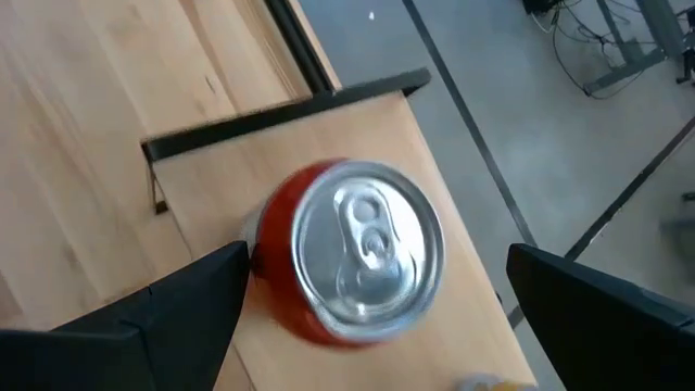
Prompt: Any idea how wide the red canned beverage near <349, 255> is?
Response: Around 2.4 in, I'd say.

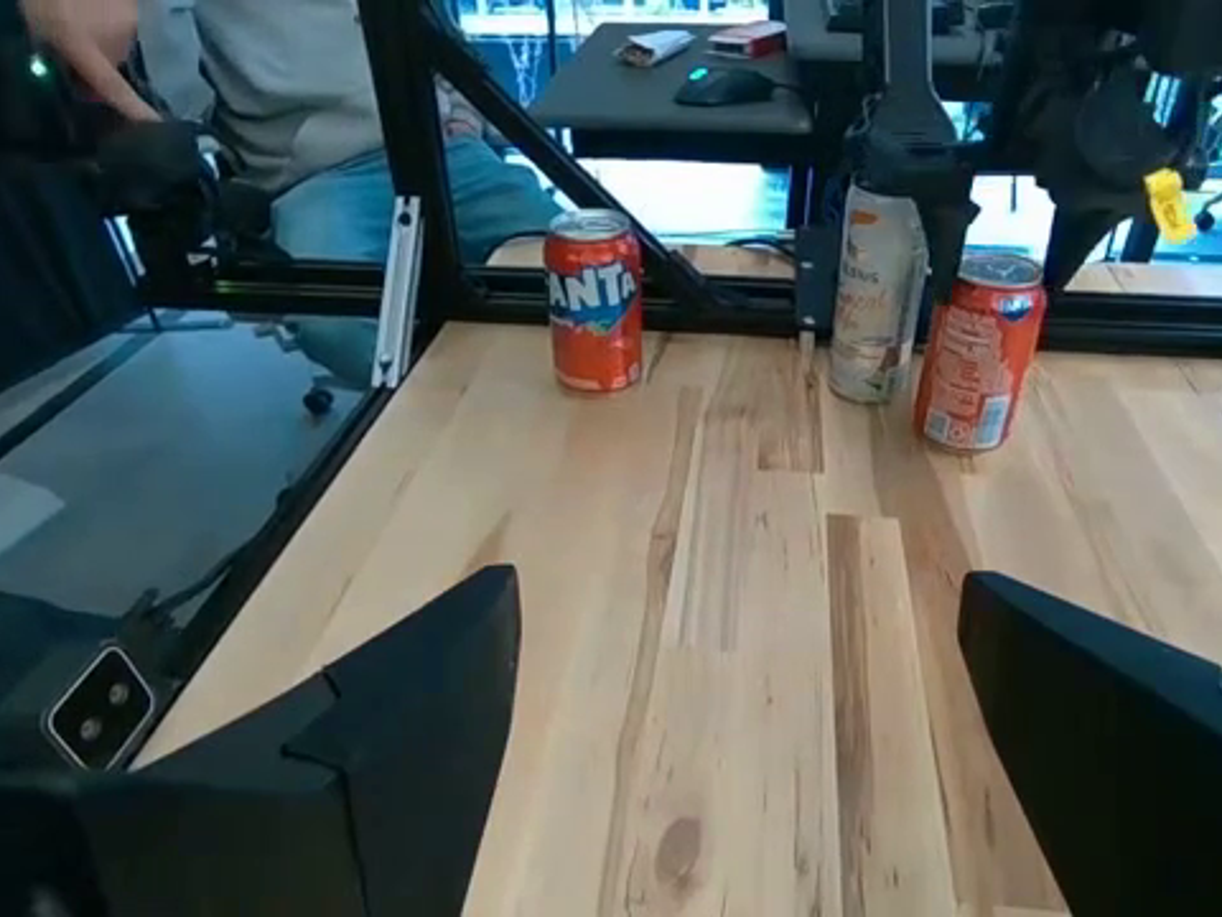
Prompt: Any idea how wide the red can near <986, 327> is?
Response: Around 2.4 in, I'd say.

